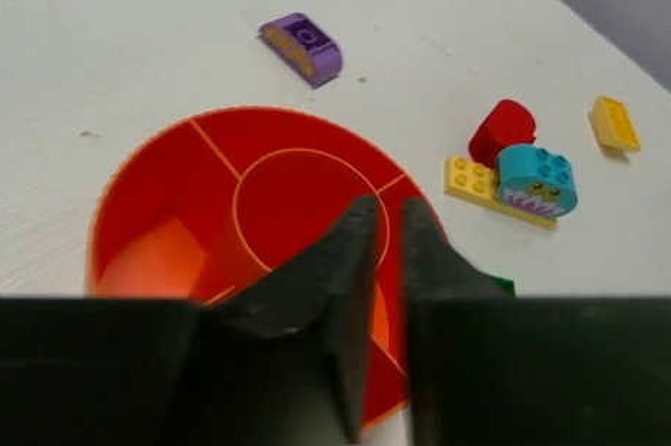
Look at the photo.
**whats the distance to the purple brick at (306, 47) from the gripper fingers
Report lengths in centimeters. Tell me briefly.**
30.5 centimeters in a straight line.

